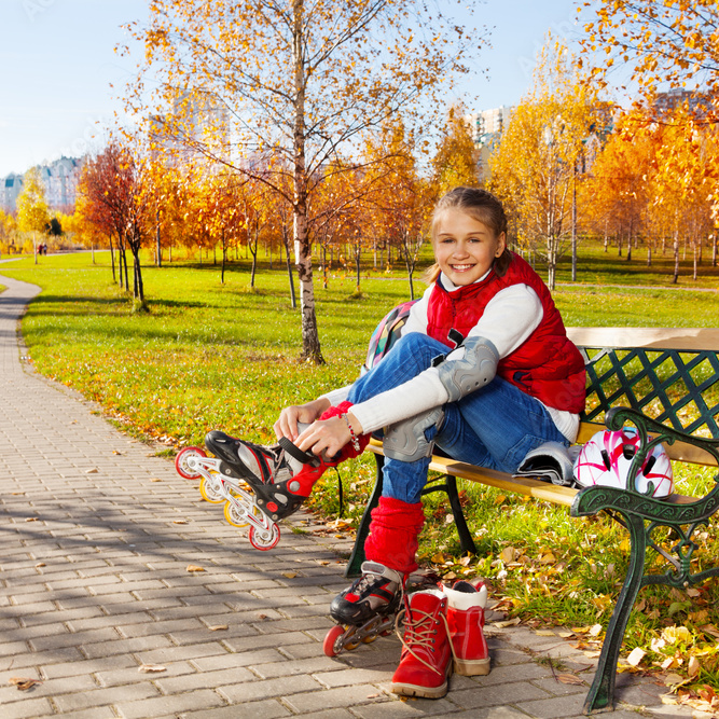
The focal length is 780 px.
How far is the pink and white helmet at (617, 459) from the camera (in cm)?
272.3
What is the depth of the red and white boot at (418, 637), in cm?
266.6
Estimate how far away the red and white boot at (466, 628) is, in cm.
277.3
